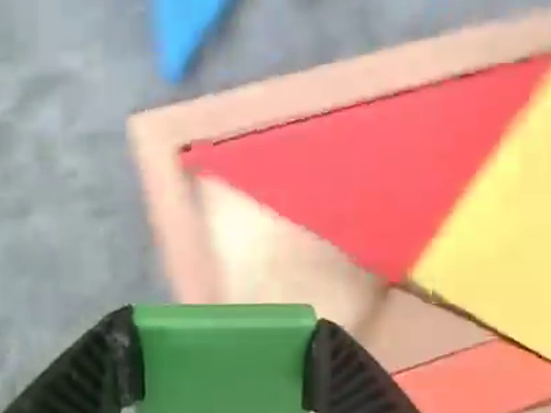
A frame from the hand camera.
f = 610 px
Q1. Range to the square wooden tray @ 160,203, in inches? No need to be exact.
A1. approximately 6 inches

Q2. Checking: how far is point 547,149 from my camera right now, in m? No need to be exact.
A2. approximately 0.16 metres

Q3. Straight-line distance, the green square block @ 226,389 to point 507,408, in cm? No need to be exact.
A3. approximately 10 centimetres

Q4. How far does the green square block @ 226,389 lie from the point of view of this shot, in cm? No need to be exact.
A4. approximately 12 centimetres

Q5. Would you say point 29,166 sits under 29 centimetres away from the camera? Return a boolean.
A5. true

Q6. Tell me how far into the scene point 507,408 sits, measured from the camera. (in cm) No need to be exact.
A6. approximately 18 centimetres

